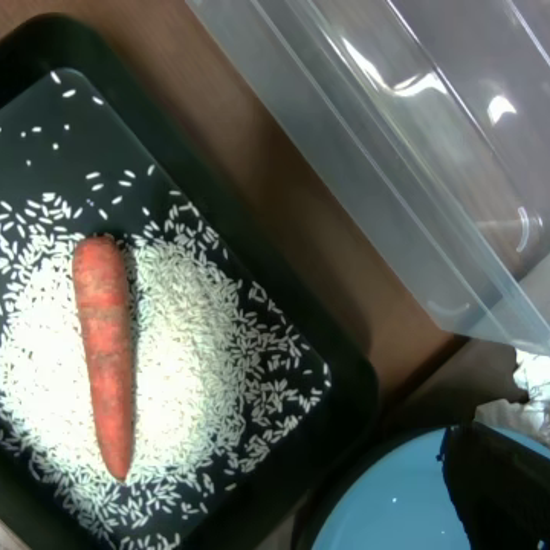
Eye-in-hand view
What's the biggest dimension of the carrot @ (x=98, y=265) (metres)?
0.131m

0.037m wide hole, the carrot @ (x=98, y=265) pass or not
yes

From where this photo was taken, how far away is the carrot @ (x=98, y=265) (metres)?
0.253m

